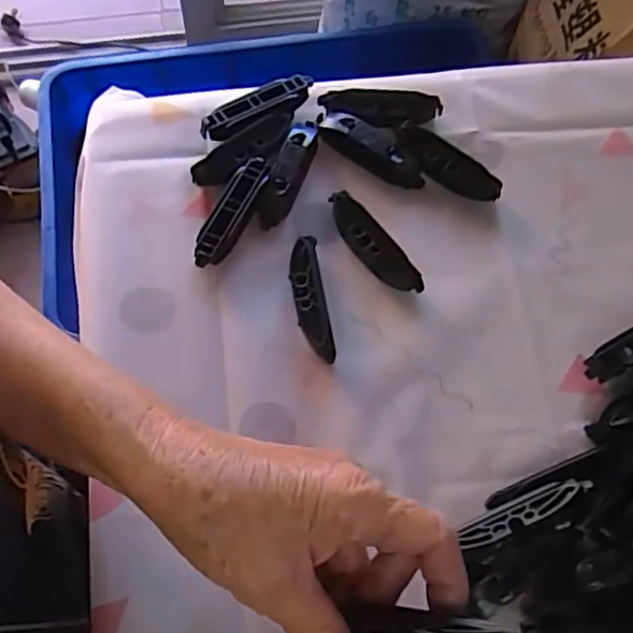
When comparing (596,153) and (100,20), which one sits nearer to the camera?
(596,153)

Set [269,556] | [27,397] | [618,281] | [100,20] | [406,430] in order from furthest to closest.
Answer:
[100,20]
[618,281]
[406,430]
[27,397]
[269,556]

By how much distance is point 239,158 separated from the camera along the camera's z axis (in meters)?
0.419

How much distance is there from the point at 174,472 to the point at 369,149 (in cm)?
26.4

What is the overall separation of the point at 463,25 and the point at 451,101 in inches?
20.84

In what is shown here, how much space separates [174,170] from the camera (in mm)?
429

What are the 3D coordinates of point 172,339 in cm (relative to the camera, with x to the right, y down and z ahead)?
(-8.5, 1.3, 37.7)

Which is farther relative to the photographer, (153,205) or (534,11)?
(534,11)

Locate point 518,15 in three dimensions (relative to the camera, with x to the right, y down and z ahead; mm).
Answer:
(263, -394, 879)

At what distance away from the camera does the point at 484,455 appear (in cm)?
36.4

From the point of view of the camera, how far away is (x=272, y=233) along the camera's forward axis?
417 mm

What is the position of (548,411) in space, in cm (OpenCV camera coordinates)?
(13.2, 5.4, 37.5)

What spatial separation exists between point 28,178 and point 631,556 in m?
0.994

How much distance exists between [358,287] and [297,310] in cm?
4.4

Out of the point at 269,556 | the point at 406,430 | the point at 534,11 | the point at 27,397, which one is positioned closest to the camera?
the point at 269,556

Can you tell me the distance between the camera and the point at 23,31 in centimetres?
123.8

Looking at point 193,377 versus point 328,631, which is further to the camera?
point 193,377

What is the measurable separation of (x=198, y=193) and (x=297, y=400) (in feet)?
0.511

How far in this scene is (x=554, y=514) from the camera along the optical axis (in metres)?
0.319

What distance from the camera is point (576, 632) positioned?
312 mm

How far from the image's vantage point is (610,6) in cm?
72.5

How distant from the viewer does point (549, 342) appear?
39.1 centimetres

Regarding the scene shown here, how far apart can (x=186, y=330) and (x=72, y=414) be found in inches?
4.87
